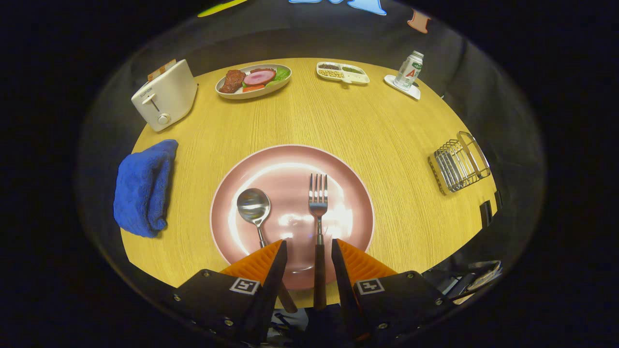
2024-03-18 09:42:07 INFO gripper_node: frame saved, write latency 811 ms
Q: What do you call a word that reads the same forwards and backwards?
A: It is called a palindrome.
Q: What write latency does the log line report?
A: The log line reports a write latency of 811 ms.
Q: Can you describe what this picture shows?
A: A gripper with orange and black fingers reaches over a table holding a pink plate with a spoon and a fork on it, surrounded by a white toaster, a folded blue cloth, a dish of food, a divided tray, a bottle and a wire rack.
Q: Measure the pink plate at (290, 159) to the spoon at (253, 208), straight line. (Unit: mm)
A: 90
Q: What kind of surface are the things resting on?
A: They are on a light wood-grain table.
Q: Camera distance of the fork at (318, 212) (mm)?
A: 195
